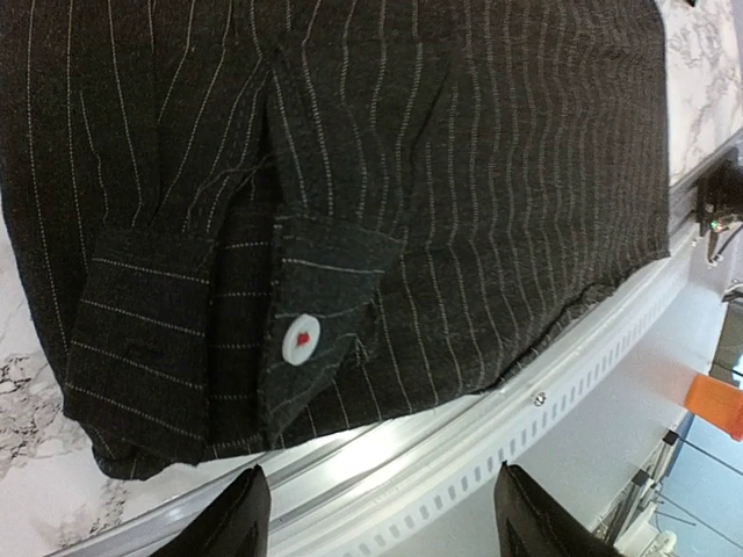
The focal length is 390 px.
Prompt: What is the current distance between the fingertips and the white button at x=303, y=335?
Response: 4.8 cm

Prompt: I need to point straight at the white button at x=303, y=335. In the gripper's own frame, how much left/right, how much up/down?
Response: 2.2 cm left, 2.9 cm up

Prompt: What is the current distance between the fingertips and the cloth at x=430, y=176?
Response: 10.2 cm

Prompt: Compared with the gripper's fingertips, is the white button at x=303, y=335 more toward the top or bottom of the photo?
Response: top

